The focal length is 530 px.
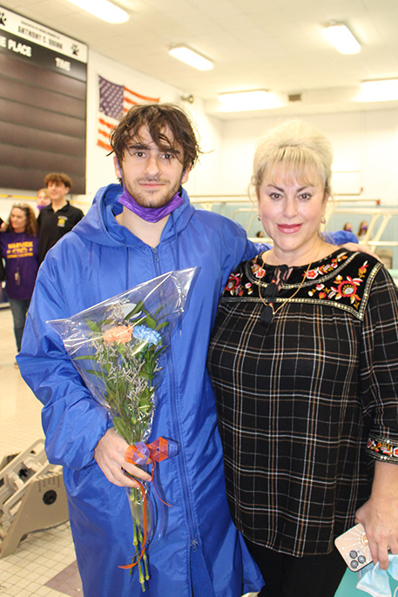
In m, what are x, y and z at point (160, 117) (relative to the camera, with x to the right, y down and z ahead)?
(-0.11, -0.53, 1.52)

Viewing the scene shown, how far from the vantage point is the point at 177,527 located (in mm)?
1354

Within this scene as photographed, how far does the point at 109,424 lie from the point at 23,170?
7271 mm

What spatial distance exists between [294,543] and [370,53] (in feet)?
30.8

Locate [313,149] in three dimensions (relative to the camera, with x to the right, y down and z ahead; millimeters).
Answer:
(300, -392, 1365)

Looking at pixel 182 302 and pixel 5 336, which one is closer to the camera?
pixel 182 302

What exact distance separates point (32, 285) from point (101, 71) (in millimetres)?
5575

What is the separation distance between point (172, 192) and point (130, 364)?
0.57m

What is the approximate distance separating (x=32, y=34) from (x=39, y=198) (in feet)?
11.1

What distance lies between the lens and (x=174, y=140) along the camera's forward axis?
1.53 m

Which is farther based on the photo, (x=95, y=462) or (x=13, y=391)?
(x=13, y=391)

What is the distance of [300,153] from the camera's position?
1351mm

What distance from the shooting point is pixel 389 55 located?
29.3ft

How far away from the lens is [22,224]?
5.31 meters

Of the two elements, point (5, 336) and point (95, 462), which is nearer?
point (95, 462)

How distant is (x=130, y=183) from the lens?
1.51 metres

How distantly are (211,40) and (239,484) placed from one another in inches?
336

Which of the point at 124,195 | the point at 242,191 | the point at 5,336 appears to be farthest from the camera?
the point at 242,191

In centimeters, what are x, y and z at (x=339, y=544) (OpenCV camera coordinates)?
(34, 59, 128)

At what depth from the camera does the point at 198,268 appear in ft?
4.74

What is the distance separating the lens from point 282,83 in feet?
35.9

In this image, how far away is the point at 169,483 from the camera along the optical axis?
4.46ft

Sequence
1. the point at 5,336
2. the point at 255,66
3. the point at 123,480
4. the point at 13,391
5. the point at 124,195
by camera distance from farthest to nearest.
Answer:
the point at 255,66, the point at 5,336, the point at 13,391, the point at 124,195, the point at 123,480
